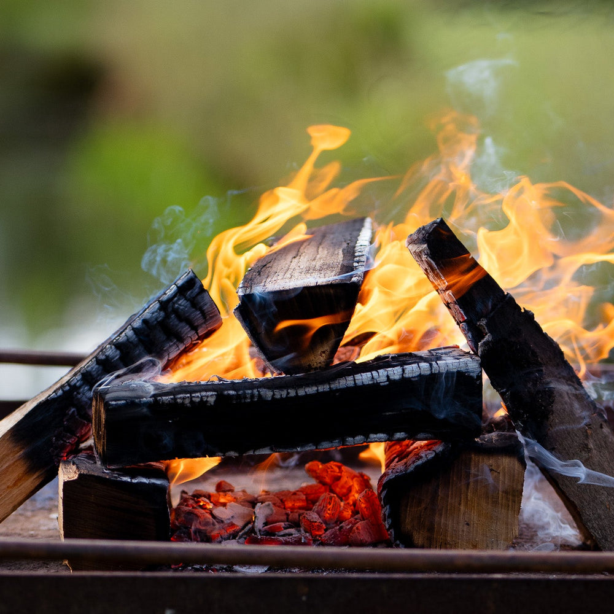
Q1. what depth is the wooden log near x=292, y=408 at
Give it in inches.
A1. It's about 27.6 inches away.

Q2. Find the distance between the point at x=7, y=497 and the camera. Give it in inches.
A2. 29.2 inches.

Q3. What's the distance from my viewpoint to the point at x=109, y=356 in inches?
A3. Close to 30.3 inches.

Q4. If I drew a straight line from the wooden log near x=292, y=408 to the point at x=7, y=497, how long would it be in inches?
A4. About 10.1 inches apart.

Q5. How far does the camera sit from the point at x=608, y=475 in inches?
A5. Estimated at 28.3 inches.

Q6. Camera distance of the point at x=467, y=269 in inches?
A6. Roughly 28.7 inches.

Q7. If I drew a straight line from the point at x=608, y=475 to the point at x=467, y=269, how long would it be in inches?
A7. 8.0 inches or so.

